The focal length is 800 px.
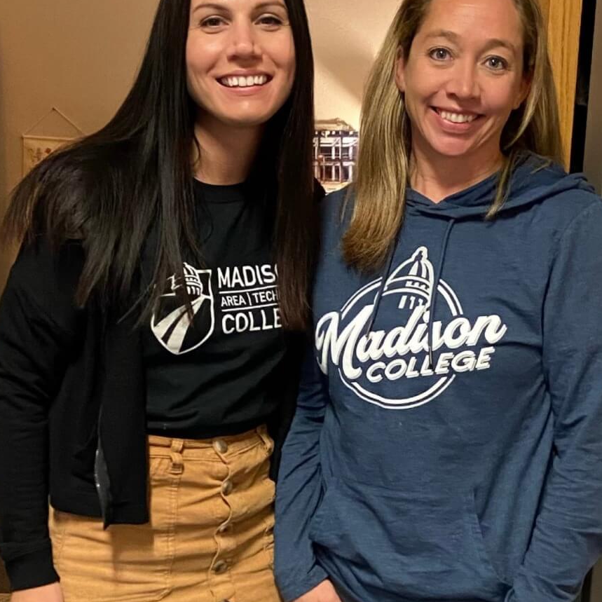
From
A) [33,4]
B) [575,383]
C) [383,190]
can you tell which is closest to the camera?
[575,383]

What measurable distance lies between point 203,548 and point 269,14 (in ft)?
2.51

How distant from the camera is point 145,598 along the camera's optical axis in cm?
117

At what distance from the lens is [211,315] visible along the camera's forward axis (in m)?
1.13

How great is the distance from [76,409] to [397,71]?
66 centimetres

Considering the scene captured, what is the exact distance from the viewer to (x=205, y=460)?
3.78 ft

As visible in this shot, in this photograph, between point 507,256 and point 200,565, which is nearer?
point 507,256

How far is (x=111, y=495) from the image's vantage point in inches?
43.5

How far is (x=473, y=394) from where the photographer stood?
3.31 ft

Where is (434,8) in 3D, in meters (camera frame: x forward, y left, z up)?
(1.05, -0.18, 0.39)

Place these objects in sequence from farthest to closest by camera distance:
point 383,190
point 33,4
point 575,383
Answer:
point 33,4 > point 383,190 > point 575,383

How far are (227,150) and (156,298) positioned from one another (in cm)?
25

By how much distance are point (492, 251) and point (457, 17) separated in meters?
0.30

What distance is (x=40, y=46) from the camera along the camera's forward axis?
3436 mm

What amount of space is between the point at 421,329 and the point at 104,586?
1.91ft

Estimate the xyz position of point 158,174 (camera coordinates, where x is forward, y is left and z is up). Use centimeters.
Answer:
(112, 20, 18)

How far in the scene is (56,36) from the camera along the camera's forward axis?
3.43 meters

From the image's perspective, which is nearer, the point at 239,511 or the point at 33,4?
the point at 239,511

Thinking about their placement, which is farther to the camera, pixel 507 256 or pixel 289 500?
pixel 289 500

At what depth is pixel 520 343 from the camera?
3.23ft

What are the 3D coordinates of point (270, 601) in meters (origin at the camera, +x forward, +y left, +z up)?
(1.24, 0.05, -0.46)

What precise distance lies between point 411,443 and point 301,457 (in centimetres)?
22

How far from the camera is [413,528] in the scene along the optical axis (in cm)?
105
